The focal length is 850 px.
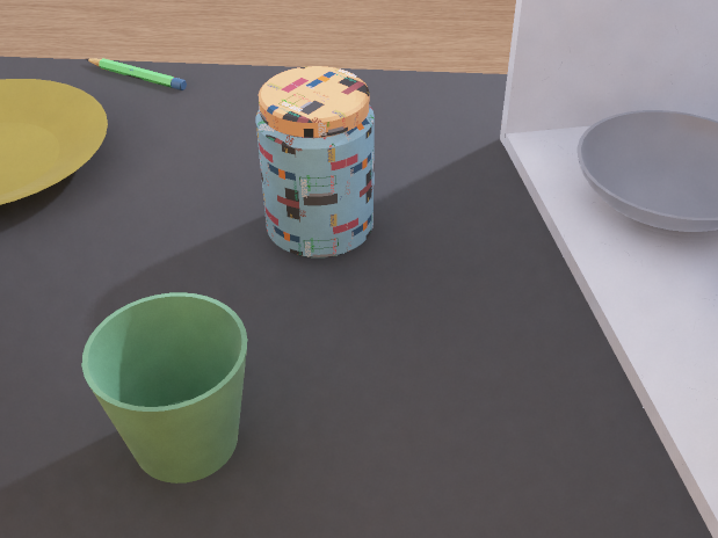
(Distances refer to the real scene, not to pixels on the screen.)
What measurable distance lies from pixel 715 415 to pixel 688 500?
0.058 m

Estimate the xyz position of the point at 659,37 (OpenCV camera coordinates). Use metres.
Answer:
(0.249, -0.191, 0.700)

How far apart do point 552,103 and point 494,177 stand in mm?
85

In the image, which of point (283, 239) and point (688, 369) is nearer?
point (688, 369)

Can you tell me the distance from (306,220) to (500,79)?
1.089 feet

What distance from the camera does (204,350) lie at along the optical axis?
1.650 ft

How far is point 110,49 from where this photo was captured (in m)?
2.732

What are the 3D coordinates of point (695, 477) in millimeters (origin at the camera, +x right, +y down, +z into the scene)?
(187, 115, 469)

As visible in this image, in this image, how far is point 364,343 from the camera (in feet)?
1.857

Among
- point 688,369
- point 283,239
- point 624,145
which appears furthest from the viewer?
point 624,145

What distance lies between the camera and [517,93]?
713 mm

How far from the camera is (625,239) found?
0.627 meters

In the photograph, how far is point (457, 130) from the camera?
767mm

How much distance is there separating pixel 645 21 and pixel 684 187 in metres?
0.140

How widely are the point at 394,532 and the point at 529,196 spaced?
12.98 inches

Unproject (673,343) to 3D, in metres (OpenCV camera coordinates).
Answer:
(0.203, 0.048, 0.546)

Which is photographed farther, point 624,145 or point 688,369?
point 624,145

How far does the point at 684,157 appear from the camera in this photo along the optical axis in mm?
692

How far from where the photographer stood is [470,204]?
0.682 metres

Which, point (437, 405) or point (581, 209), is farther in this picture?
point (581, 209)

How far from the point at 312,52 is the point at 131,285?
2207mm

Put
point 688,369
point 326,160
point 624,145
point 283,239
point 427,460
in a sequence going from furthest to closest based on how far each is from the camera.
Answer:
1. point 624,145
2. point 283,239
3. point 326,160
4. point 688,369
5. point 427,460

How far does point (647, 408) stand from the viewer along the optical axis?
0.518 metres
